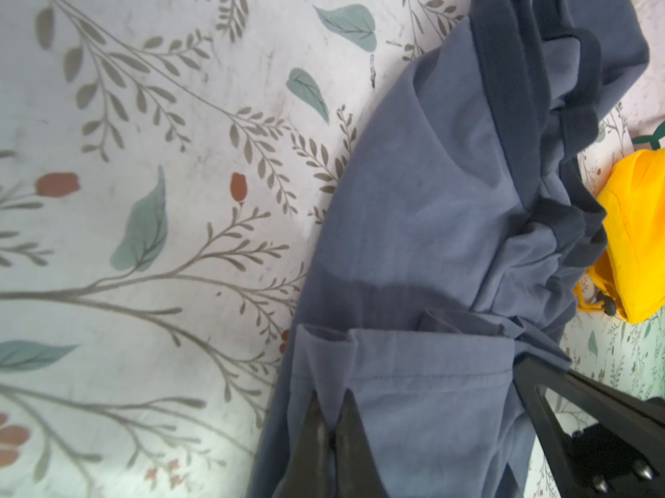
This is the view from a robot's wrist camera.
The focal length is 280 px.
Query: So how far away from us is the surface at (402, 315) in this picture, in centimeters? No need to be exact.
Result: Approx. 13 cm
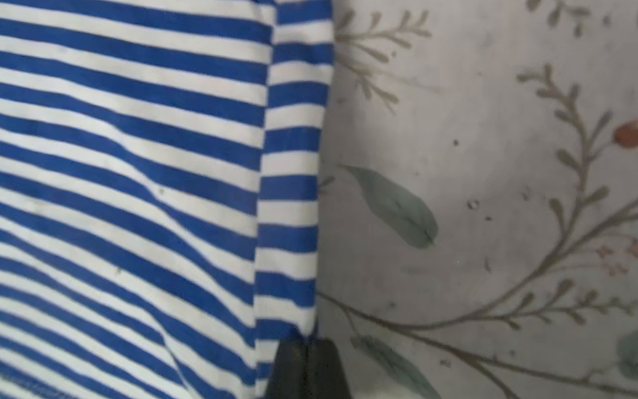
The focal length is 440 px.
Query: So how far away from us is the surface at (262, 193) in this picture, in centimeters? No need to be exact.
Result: Approx. 11 cm
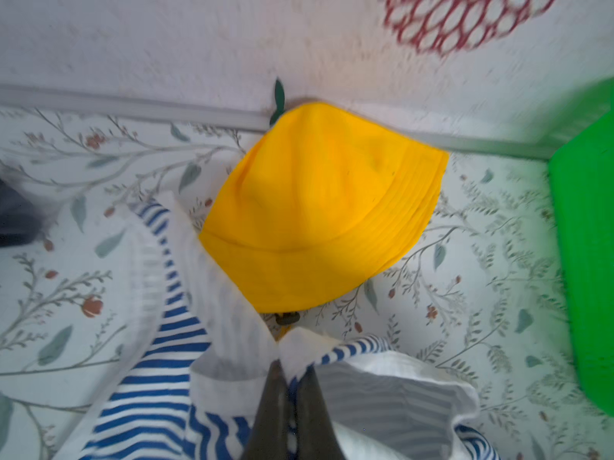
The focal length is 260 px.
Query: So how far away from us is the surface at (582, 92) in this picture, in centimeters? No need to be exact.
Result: Approx. 29 cm
